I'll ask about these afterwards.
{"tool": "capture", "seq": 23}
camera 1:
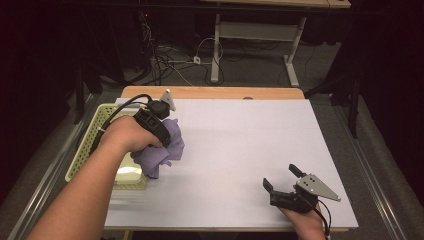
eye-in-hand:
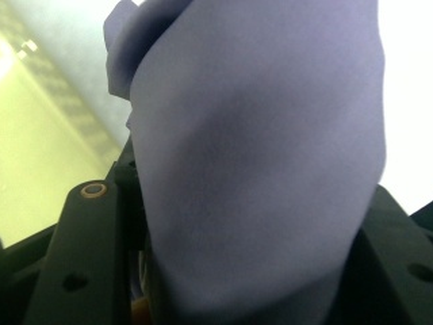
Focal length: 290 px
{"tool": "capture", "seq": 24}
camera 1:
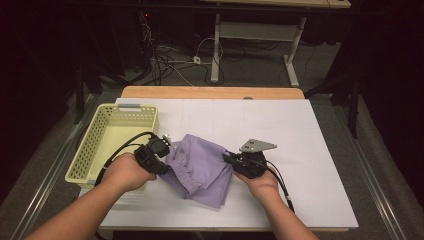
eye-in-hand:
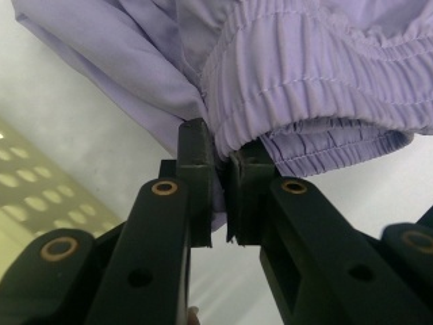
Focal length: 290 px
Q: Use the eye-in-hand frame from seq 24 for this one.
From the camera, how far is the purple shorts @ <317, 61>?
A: Approximately 0.09 m.
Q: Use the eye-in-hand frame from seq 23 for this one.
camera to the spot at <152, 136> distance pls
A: Approximately 0.07 m.
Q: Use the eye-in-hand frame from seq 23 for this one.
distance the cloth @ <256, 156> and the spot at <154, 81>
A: Approximately 0.03 m.
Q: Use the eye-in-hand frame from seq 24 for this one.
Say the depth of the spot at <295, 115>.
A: Approximately 0.09 m.
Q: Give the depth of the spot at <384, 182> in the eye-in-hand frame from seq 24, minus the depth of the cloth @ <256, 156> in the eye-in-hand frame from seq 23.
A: 0.13 m.
